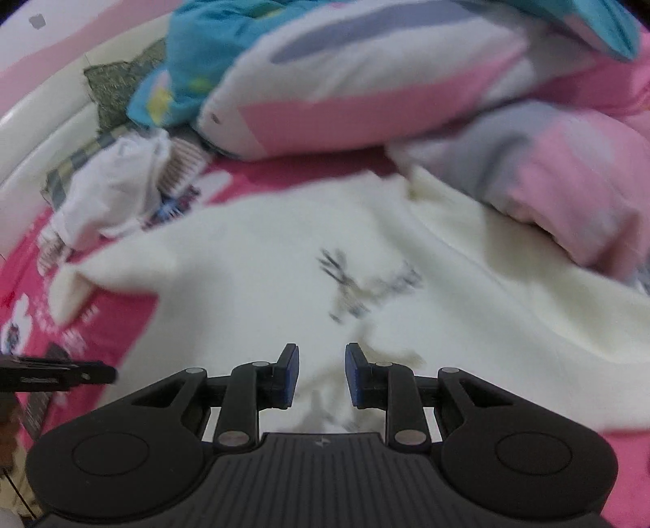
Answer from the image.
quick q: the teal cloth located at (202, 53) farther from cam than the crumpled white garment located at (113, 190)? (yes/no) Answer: no
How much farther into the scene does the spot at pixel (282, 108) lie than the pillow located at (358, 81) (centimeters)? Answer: 5.3
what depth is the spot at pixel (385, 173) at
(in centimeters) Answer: 37.4
